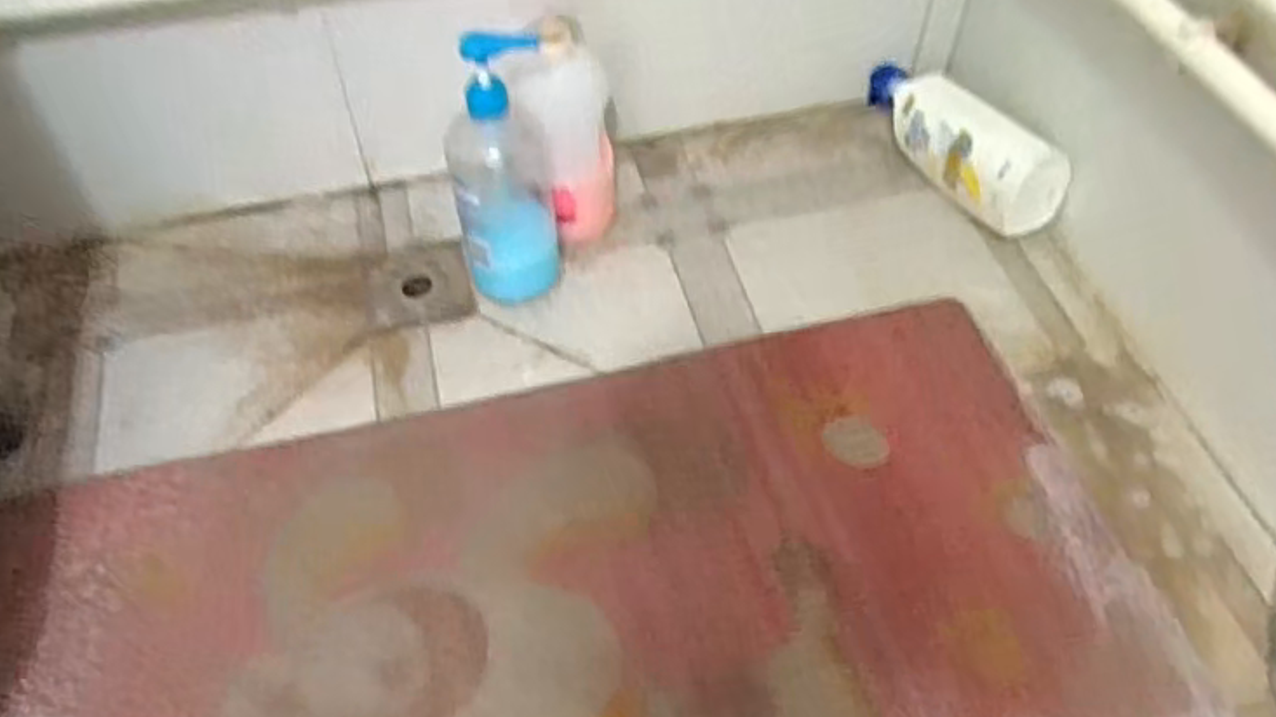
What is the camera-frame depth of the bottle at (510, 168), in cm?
86.8
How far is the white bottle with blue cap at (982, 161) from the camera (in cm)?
98.9
